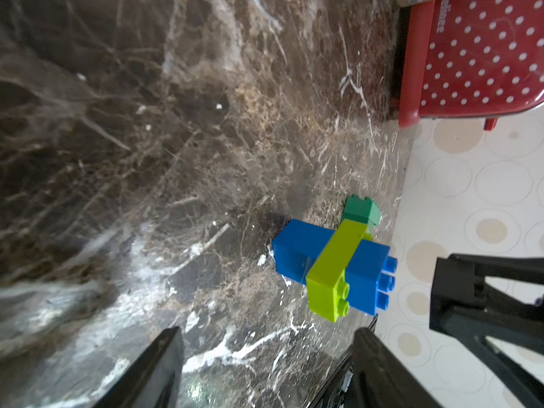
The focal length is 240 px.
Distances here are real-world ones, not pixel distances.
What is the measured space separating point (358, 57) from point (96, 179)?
0.268 metres

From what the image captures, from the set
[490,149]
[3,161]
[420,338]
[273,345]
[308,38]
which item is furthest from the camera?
[420,338]

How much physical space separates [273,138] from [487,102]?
0.344 meters

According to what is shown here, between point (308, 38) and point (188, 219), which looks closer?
point (188, 219)

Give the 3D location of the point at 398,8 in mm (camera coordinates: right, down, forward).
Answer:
(174, -253, 341)

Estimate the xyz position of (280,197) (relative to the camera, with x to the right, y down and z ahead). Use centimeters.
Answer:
(0.6, -0.4, 18.7)

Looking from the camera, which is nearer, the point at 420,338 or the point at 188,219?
the point at 188,219

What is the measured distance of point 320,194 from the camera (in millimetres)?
247

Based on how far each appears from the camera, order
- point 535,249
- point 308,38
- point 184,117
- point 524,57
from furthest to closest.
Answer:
point 535,249 > point 524,57 > point 308,38 > point 184,117

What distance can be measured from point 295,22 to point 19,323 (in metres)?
0.196

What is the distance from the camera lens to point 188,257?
4.96 inches

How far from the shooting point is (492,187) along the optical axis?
0.635 metres

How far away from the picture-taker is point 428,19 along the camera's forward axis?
13.12 inches

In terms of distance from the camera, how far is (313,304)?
16.4cm

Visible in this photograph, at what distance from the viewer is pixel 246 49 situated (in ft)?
0.432

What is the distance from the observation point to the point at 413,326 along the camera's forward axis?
0.705 metres

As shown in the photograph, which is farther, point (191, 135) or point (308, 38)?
point (308, 38)

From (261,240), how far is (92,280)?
10.5cm

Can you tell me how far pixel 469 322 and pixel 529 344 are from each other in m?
0.023

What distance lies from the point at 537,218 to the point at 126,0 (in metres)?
0.846

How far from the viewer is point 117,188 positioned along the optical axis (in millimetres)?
92

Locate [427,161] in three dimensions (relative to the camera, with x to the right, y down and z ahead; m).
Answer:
(0.442, -0.113, 0.711)

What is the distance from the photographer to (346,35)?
0.228 m
